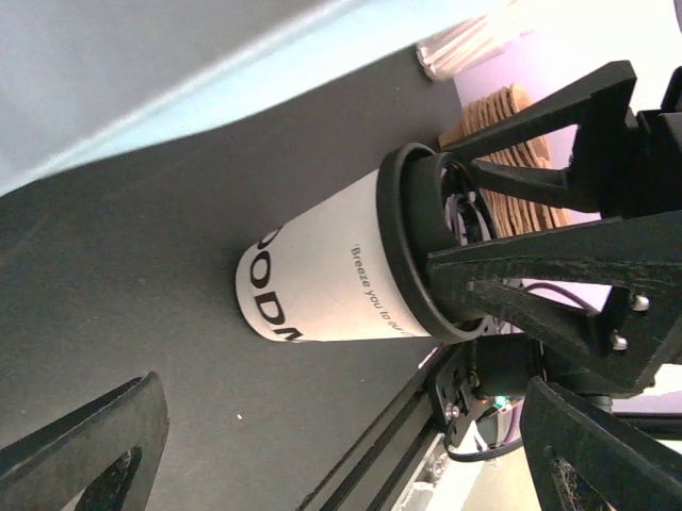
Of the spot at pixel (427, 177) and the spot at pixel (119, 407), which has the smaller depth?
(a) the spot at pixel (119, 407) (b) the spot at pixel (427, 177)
a
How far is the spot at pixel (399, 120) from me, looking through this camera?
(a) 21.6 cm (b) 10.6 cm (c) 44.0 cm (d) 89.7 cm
c
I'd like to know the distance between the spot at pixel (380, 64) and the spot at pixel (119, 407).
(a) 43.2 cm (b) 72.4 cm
a
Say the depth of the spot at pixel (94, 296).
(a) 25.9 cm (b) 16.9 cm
b
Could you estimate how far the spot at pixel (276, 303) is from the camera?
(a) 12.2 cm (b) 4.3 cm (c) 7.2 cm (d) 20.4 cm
d
